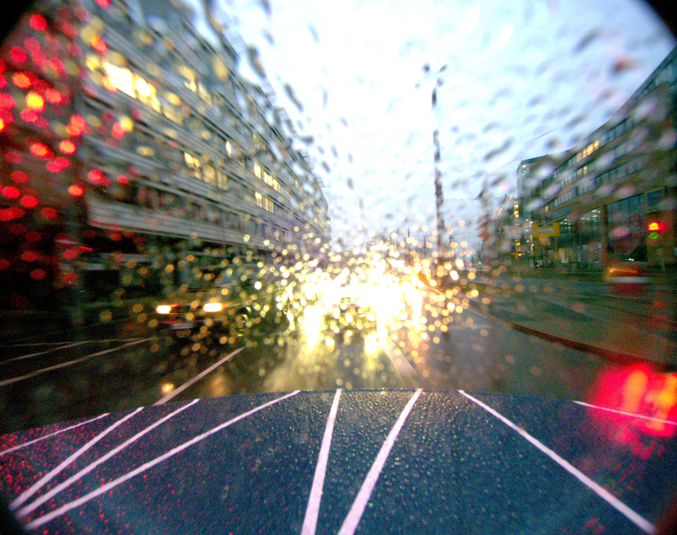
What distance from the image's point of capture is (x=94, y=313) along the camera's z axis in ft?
40.1

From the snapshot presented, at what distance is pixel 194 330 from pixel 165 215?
1389cm

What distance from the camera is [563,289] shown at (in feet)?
43.8

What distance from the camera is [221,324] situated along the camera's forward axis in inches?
204

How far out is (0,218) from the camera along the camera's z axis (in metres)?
10.3

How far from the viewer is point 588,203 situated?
141 ft

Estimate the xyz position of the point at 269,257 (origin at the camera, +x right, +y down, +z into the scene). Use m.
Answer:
(-8.54, -1.57, 28.91)

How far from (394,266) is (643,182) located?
36.4m

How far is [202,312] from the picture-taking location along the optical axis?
16.8 feet

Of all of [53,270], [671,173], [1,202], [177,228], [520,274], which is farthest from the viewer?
[671,173]

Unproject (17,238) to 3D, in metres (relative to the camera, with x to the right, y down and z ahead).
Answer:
(-17.96, -1.78, 13.23)

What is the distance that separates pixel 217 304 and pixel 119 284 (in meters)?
14.4

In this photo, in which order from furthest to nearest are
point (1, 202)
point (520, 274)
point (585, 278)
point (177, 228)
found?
point (520, 274) → point (585, 278) → point (177, 228) → point (1, 202)

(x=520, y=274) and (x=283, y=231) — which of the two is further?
(x=283, y=231)

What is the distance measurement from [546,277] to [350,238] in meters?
26.3

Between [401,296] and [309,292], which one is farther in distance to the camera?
[401,296]

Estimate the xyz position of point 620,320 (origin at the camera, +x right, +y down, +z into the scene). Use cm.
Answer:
(456, 81, 386)

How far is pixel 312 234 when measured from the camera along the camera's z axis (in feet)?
163

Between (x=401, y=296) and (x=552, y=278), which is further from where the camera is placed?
(x=552, y=278)

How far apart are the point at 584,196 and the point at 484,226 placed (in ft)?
178

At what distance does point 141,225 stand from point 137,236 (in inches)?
36.6

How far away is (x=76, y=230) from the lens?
9.60 meters

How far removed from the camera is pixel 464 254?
55622 millimetres
